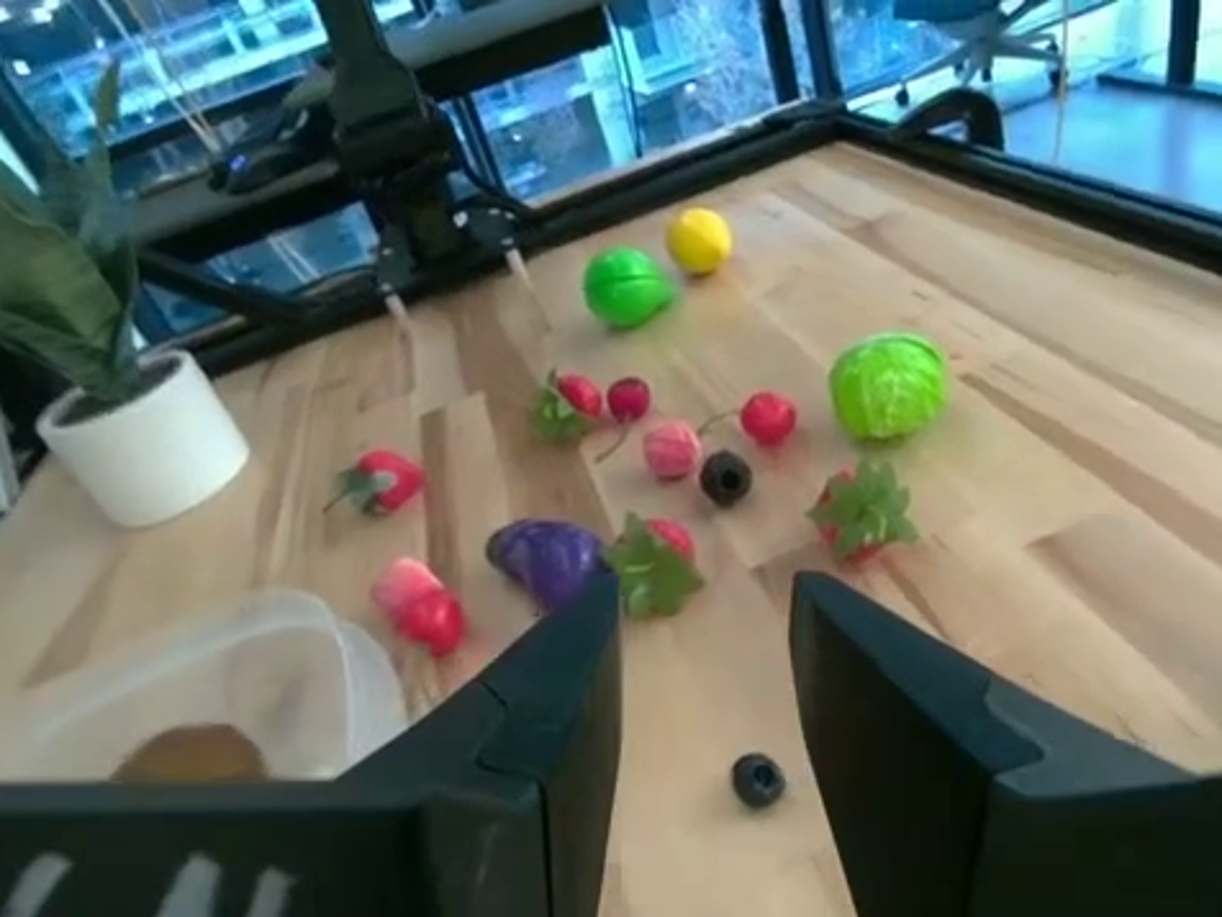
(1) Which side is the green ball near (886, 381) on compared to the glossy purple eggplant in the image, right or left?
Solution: right
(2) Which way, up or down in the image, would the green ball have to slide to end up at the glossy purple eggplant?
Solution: down
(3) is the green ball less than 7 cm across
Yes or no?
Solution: yes
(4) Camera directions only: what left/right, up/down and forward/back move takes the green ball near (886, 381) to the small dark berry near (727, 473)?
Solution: 6.6 cm left / 3.9 cm down / 1.2 cm forward
